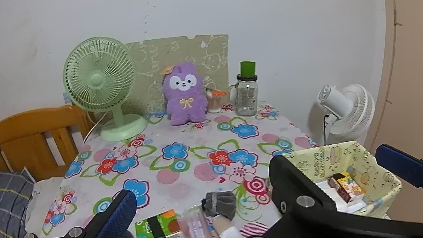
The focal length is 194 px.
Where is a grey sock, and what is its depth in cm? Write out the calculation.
Position in the image: (221, 204)
Opposite edges: (201, 206), (236, 206)
Apparent size = 236 - 201 = 35 px
Actual size ~ 5.7 cm
Depth = focal length * actual size / apparent size = 194 * 5.7 / 35 = 31.6 cm
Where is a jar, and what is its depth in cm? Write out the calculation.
Position in the image: (247, 95)
Opposite edges: (242, 115), (243, 76)
Apparent size = sqrt((243 - 242)**2 + (115 - 76)**2) = 39 px
Actual size ~ 13.6 cm
Depth = focal length * actual size / apparent size = 194 * 13.6 / 39 = 67.7 cm
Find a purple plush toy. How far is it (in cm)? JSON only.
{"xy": [185, 97], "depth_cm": 60.8}
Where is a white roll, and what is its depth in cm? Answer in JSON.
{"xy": [233, 237], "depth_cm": 26.1}
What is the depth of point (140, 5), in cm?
52.6
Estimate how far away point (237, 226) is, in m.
0.30
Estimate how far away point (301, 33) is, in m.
0.70
